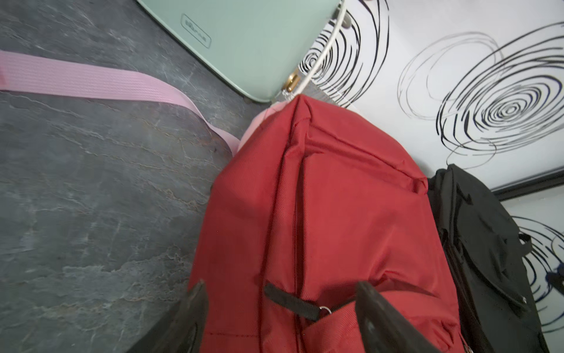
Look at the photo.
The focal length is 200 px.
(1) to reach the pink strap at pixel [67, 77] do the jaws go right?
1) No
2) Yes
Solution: 1
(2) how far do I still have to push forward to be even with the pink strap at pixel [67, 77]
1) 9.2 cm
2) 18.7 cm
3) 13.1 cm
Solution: 3
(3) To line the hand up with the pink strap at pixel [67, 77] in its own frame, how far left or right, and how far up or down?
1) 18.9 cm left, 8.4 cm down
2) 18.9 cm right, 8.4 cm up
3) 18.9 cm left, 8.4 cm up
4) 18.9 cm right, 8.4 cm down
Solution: 3
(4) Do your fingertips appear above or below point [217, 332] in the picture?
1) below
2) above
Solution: 2
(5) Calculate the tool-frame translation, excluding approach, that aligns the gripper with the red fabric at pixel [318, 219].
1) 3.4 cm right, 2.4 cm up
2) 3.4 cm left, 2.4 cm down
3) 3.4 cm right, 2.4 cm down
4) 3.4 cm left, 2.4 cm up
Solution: 3
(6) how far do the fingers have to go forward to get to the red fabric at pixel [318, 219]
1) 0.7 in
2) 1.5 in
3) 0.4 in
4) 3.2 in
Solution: 4
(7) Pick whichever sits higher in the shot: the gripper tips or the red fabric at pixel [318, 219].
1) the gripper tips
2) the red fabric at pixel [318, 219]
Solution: 2
